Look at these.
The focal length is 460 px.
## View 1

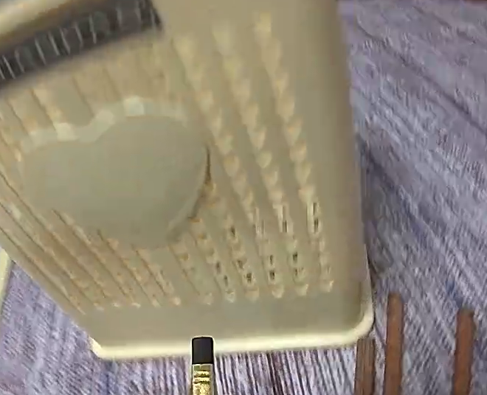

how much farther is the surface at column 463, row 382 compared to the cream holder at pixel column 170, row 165 Just about 2.3 cm.
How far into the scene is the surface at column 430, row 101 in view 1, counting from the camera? Around 29.7 cm.
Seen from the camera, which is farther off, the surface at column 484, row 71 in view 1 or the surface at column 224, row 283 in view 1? It's the surface at column 484, row 71 in view 1.
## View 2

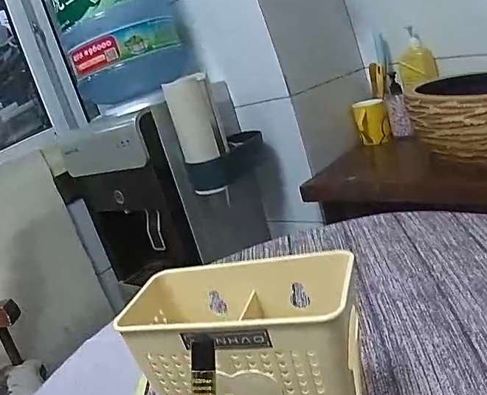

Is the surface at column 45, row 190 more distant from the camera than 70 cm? Yes
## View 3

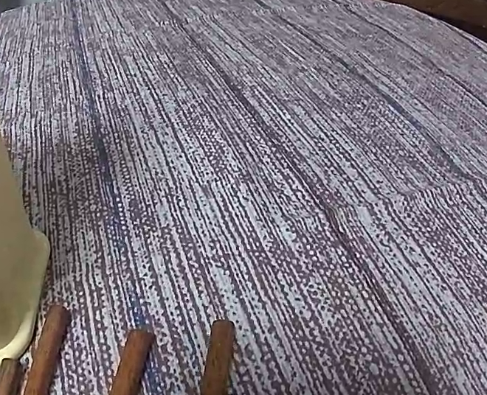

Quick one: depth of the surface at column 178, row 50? The camera is 30.9 cm from the surface at column 178, row 50.
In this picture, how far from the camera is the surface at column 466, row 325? Approximately 14.3 cm.
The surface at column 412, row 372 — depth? It's roughly 12.9 cm from the lens.
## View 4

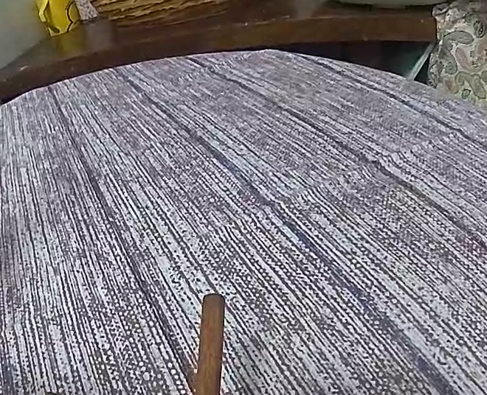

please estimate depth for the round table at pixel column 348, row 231 Looks like 23.2 cm.
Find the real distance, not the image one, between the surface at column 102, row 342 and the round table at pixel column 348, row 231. Estimated: 13.4 cm.
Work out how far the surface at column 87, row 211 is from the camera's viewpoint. I'd estimate 28.6 cm.
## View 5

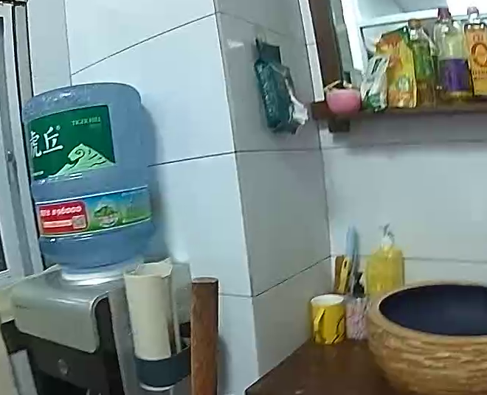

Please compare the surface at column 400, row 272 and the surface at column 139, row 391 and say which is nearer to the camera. The surface at column 139, row 391 is nearer.
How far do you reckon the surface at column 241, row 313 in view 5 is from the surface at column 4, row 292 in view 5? 55.9 cm or so.
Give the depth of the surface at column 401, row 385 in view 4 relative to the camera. Maybe 15.5 cm.
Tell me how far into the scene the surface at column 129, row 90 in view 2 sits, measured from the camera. Looks like 94.7 cm.
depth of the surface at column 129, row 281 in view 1 Maybe 16.1 cm.
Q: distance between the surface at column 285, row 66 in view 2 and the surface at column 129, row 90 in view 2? I get 33.5 cm.
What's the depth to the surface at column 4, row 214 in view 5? Looks like 99.7 cm.
